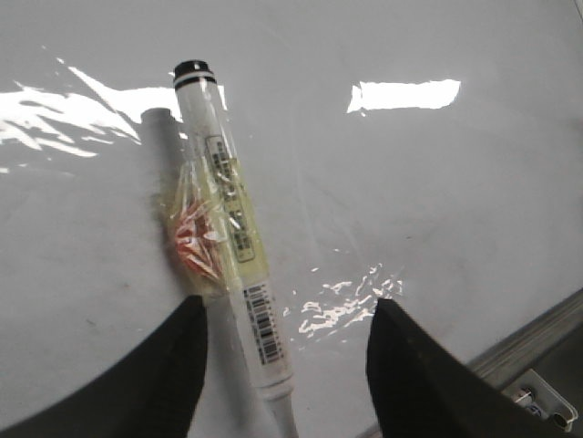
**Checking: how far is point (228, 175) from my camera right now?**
6.4 inches

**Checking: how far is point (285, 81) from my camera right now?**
8.7 inches

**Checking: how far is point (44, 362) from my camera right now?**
5.3 inches

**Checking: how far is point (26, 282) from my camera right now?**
5.4 inches

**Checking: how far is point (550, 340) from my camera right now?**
11.0 inches

